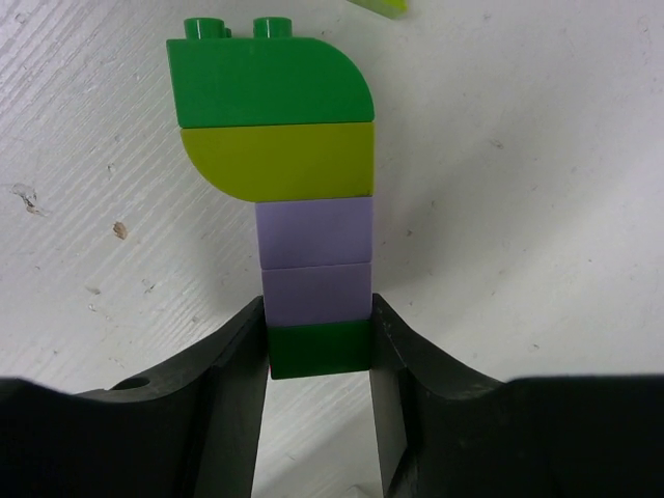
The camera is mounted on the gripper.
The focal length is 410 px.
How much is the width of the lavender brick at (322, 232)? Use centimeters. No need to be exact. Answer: 2 centimeters
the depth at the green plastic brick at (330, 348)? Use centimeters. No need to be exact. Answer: 13 centimeters
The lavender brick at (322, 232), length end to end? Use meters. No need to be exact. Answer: 0.03 meters
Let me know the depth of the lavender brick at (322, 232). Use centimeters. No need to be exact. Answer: 11 centimeters
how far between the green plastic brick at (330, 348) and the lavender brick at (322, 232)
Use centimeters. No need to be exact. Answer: 4 centimeters
